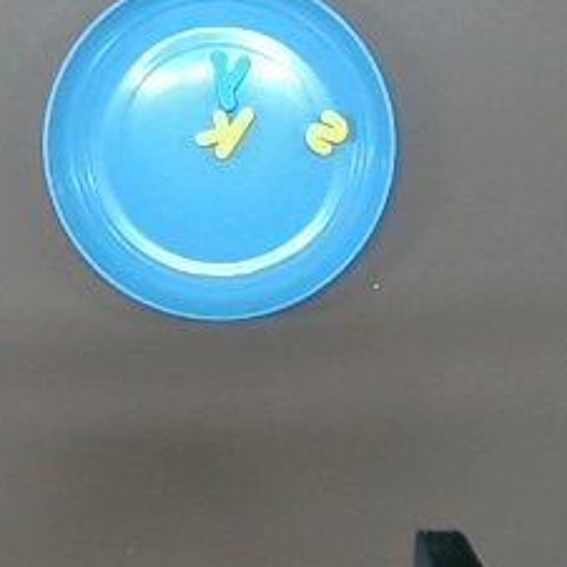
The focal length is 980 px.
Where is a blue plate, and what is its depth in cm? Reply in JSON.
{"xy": [161, 214], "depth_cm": 56.2}
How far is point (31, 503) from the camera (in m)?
0.589
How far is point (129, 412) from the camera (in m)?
0.582
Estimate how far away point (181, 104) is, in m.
0.558
